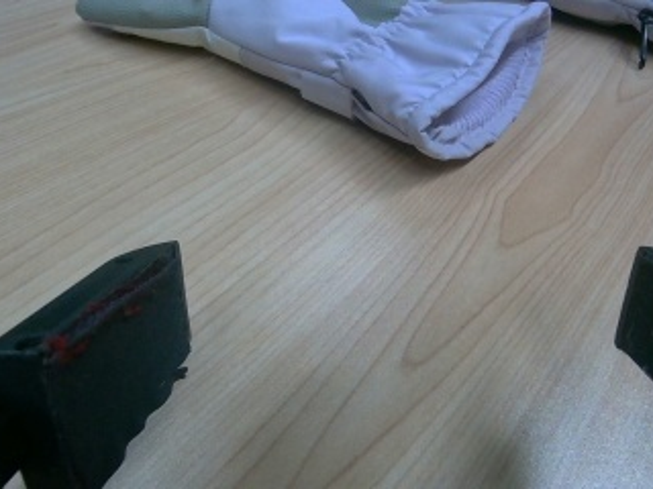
The camera sees pixel (298, 202) at a depth of seventeen centimetres.
The camera sees pixel (131, 343) at a depth of seven centimetres.
The camera sees pixel (429, 49) at a depth of seventeen centimetres.
The camera sees pixel (15, 265) at a depth of fifteen centimetres.
The camera sees pixel (321, 102) at a depth of twenty centimetres.
The camera sees pixel (619, 43) at a depth of twenty-five centimetres.
